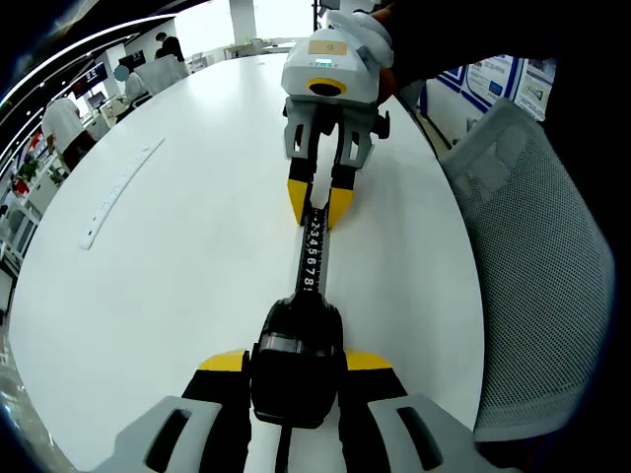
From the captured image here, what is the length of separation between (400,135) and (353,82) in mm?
295

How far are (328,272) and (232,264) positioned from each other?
0.096 meters

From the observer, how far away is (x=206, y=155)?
0.304 metres

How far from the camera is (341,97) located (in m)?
0.134

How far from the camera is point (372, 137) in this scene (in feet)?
1.060

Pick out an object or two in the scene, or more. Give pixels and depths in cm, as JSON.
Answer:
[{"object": "black plastic tape measure case", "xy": [297, 360], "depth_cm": 8.6}]

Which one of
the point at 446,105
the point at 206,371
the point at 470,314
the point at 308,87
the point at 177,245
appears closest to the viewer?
the point at 206,371

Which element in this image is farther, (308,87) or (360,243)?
(360,243)

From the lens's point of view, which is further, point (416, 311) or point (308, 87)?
point (416, 311)

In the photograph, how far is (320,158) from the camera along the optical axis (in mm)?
286

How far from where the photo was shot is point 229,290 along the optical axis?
0.621ft

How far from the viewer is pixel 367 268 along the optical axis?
0.659 ft

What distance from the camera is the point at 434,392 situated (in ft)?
0.449

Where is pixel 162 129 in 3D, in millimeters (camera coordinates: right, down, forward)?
(-392, -331, 399)

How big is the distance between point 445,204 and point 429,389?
238 mm

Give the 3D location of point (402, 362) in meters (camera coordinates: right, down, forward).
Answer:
(0.086, 0.099, 0.155)

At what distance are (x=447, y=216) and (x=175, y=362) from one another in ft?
1.186

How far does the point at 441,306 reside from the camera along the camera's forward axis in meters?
0.179
